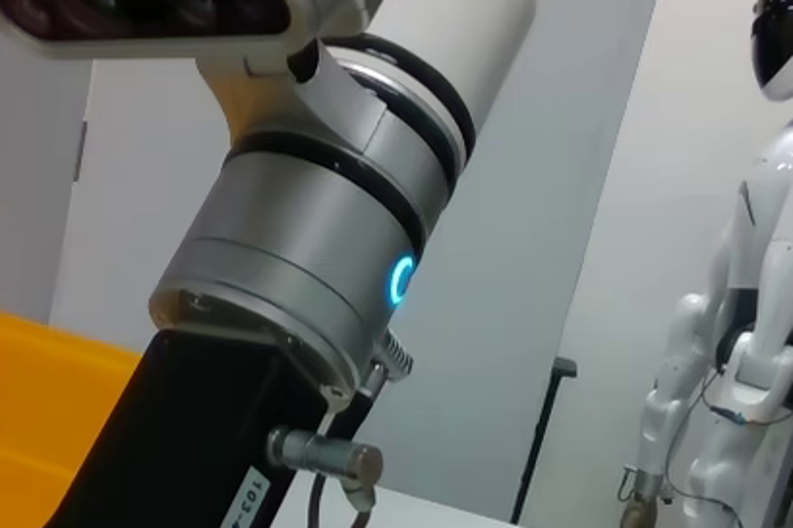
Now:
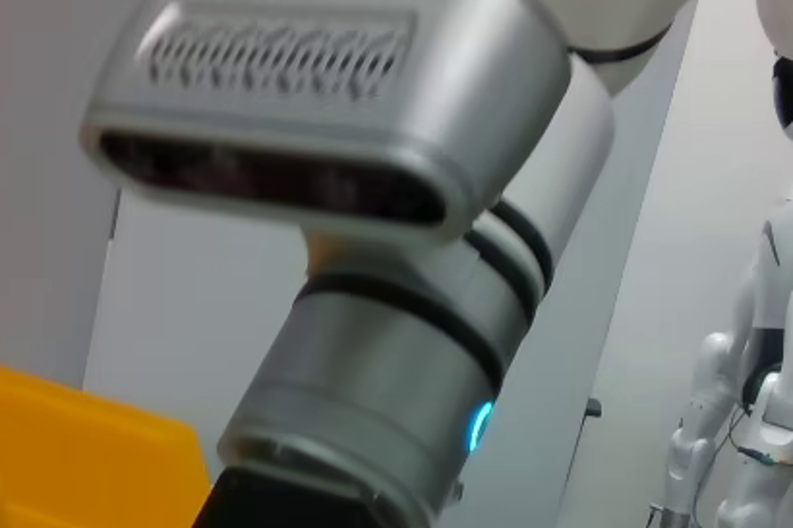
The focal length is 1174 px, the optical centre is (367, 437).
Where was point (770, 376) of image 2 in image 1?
[744, 335]
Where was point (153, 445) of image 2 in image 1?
[110, 376]
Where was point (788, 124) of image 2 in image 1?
[765, 83]
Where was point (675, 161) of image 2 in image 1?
[654, 122]
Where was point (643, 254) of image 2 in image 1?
[620, 215]
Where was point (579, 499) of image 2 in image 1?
[554, 462]
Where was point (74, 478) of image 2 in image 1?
[30, 410]
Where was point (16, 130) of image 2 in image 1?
out of view
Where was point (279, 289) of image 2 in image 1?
hidden
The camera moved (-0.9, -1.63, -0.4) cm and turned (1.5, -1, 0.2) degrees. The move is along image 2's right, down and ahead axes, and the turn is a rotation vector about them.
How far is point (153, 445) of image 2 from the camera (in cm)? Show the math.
Same point in image 1: (110, 376)
Lens distortion: small
Corrected for the turn = (110, 376) rotated by (-1.5, 1, -0.2) degrees = (131, 408)
Disparity in y = 408 - 445 = -37 px
Pixels from centre = 408 - 437 = -29 px
Depth = (focal length * move down - pixels from centre * move ahead) / disparity = (1174 * (-1.63) - (-29) * (-0.4)) / (-37) = (-1913.62 - 11.6) / (-37) = -1925.22 / (-37) = 52.0 cm
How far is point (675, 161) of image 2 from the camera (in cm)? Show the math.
Same point in image 1: (654, 122)
Lens distortion: small
Corrected for the turn = (654, 122) rotated by (-1.5, 1, -0.2) degrees = (673, 152)
Disparity in y = 152 - 161 = -9 px, too small to triangulate
Estimated depth: about 255.9 cm
